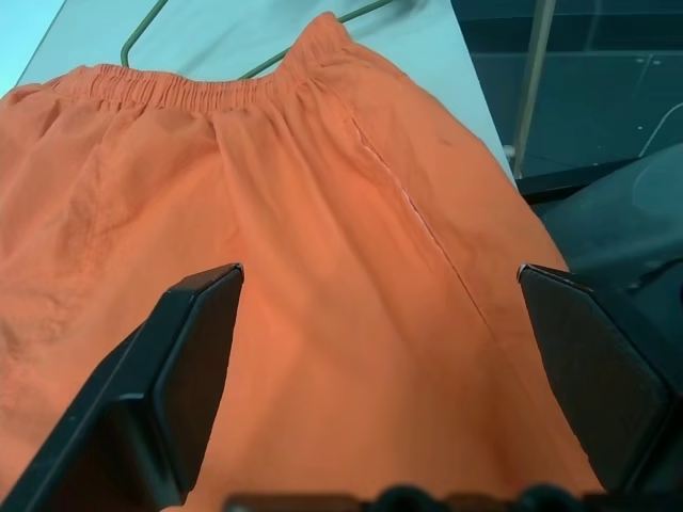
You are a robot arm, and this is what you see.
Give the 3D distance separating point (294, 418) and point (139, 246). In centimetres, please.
roughly 12 cm
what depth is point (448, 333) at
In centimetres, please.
Approximately 15 cm.
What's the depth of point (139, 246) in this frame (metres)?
0.21 m.
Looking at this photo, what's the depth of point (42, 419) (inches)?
Roughly 6 in from the viewpoint.
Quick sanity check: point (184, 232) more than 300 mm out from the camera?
no
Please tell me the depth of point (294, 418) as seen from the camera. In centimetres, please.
Its depth is about 16 cm.
